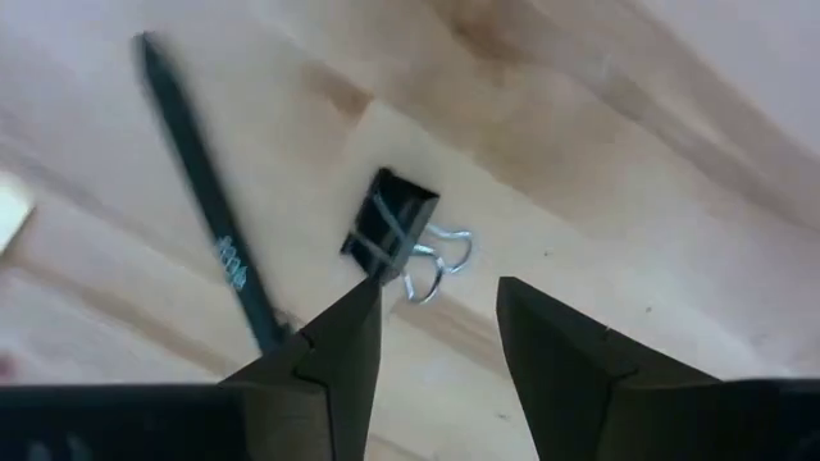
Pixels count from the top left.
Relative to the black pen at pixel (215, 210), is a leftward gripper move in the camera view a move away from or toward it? toward
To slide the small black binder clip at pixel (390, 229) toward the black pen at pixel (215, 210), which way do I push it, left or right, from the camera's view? left
